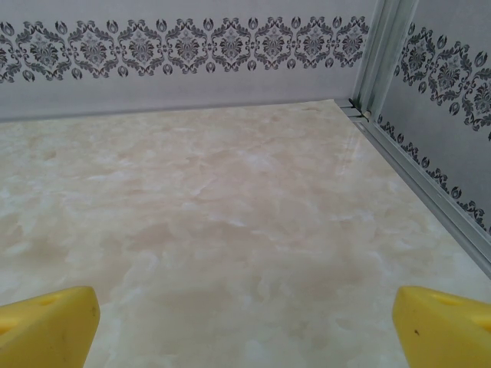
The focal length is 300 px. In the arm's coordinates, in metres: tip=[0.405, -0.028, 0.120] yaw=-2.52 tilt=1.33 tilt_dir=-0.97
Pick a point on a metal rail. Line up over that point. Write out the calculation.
Metal rail: at (430, 188)
Where the gripper would land: below the image
Offset right in the image ≈ 0.232 m
Offset up in the image ≈ 0.228 m
Image right, in the arm's axes = (cos(yaw), sin(yaw)) = (cos(-2.52), sin(-2.52)) = (-0.813, -0.582)
Image up, in the arm's axes = (-sin(yaw), cos(yaw)) = (0.582, -0.813)
Move = offset right × image right + offset up × image up = 0.232 × (-0.813, -0.582) + 0.228 × (0.582, -0.813) = (-0.056, -0.320) m
Target = tip + move = (0.405, -0.028) + (-0.056, -0.320) = (0.349, -0.348) m
Distance to move = √((-0.056)² + (-0.320)²) = 0.325 m
Already lined up (within 0.02 m)? 0.325 ≥ 0.02, so no
